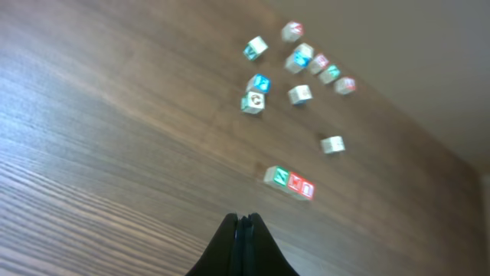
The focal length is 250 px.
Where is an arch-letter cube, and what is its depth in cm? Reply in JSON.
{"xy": [259, 83], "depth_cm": 46.4}
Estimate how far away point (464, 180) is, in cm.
79.7
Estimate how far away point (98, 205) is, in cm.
32.3
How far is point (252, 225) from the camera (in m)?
0.080
